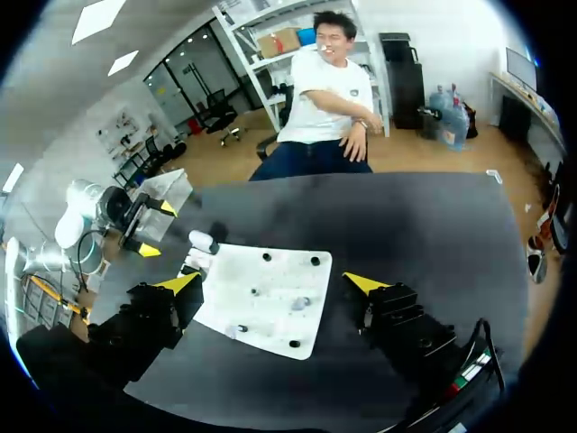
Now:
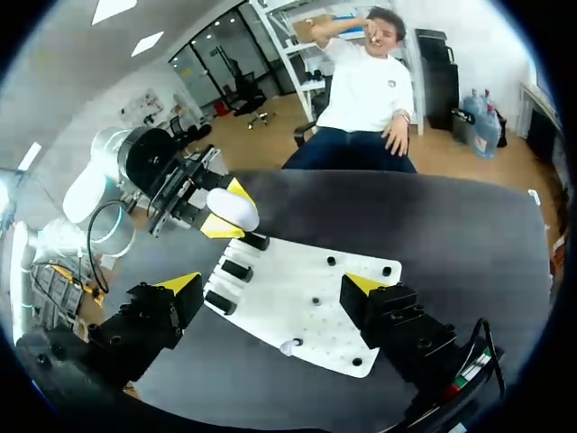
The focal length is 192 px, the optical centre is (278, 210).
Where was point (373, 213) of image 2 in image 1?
[311, 215]
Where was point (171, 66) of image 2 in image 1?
[146, 85]
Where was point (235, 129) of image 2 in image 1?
[209, 146]
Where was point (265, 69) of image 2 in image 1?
[236, 84]
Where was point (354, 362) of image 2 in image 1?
[294, 347]
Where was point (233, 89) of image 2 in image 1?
[205, 107]
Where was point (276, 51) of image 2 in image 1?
[243, 68]
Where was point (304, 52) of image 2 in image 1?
[271, 66]
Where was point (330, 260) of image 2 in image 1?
[269, 258]
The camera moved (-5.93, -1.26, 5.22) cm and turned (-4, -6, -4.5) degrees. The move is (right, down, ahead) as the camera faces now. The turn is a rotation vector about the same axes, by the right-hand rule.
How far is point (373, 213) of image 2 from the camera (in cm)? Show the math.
In image 1: (311, 215)
Lens distortion: too large to triangulate
Depth by eye: about 28.4 cm
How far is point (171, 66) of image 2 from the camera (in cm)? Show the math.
In image 1: (146, 85)
Lens distortion: too large to triangulate
Depth by eye: about 328.9 cm
